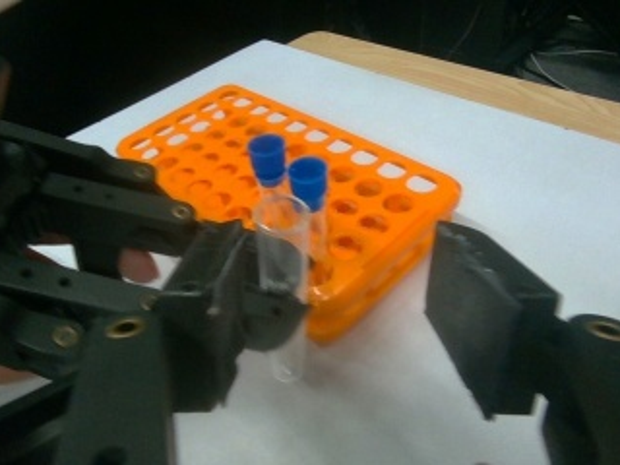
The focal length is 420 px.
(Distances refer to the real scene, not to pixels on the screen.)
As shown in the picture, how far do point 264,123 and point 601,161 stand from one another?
25.4cm

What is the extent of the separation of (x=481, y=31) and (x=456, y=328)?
1590 millimetres

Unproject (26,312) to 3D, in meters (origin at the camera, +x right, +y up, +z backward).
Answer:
(-0.072, -0.020, -0.104)

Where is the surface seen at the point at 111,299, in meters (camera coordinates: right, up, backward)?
(-0.054, -0.018, -0.112)

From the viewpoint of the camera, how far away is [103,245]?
147 mm

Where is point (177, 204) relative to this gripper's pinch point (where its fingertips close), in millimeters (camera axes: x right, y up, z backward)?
(-50, 16, -30)

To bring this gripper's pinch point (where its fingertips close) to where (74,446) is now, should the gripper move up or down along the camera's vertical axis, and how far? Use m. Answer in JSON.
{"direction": "down", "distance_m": 0.017}

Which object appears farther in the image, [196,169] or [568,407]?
[196,169]

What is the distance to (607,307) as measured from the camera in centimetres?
23.6

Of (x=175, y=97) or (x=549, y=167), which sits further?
(x=175, y=97)

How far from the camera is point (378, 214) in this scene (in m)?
0.240

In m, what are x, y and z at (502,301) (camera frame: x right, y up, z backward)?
(0.033, -0.012, -0.072)

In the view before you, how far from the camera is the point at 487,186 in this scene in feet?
1.033

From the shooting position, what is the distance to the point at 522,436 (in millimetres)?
196

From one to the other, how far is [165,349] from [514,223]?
0.899 ft

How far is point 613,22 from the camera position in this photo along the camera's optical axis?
1.460m

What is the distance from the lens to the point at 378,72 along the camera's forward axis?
0.504 m

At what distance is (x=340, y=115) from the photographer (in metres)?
0.412

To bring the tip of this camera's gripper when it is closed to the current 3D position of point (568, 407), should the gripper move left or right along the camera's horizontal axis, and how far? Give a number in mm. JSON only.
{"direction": "right", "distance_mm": 33}

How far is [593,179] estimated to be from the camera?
0.307 m

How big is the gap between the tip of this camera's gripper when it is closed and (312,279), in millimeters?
102

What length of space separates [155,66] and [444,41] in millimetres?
964

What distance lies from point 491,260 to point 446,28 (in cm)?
156.1

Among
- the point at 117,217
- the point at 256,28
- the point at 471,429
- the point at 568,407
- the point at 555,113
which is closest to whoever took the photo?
the point at 568,407

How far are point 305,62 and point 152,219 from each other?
42.0 centimetres

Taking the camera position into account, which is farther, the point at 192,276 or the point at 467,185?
the point at 467,185

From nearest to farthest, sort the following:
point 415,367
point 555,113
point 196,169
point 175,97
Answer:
point 415,367 → point 196,169 → point 555,113 → point 175,97
